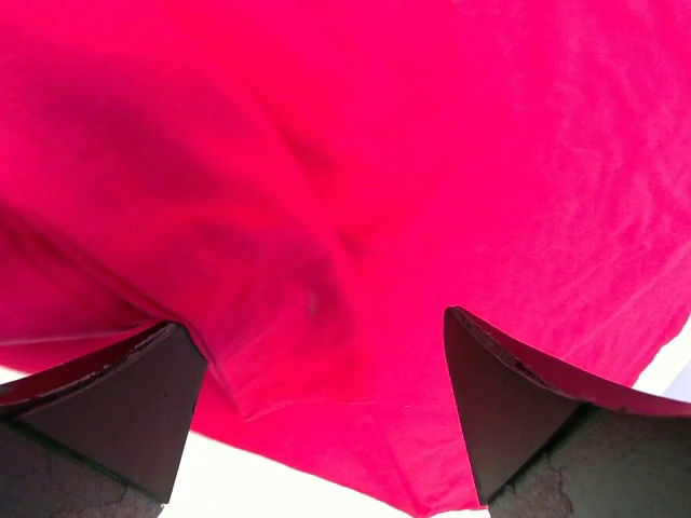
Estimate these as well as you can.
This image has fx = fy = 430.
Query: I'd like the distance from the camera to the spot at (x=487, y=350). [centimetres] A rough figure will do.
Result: 10 centimetres
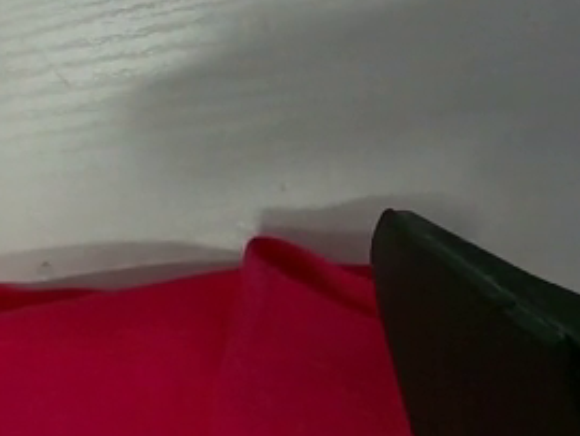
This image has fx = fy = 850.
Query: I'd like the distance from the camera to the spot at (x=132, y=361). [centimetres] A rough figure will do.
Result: 21 centimetres
